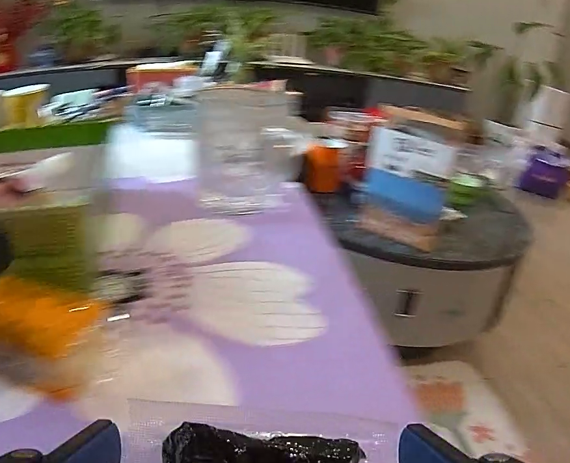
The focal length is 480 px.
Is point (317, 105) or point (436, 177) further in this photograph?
point (317, 105)

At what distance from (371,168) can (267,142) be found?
463 mm

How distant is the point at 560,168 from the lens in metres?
2.287

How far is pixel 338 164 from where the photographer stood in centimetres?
99.6

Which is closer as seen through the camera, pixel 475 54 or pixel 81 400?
pixel 81 400

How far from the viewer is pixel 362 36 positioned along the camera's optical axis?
8.317ft

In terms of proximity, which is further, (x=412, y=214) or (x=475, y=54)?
(x=475, y=54)

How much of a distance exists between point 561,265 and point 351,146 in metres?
1.183

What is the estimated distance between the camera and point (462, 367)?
3.373 ft

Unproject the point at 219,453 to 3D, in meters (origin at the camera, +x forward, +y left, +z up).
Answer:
(0.113, 0.016, -0.056)

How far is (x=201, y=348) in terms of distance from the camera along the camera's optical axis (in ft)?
0.820

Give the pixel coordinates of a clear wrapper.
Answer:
(261, 460)

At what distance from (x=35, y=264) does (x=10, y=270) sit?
0.65 inches

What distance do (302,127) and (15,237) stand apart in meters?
0.985

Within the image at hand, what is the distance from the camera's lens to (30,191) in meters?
0.275

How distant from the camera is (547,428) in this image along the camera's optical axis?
910 mm

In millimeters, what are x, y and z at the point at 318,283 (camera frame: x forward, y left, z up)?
(322, -22, -35)

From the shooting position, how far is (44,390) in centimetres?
20.5
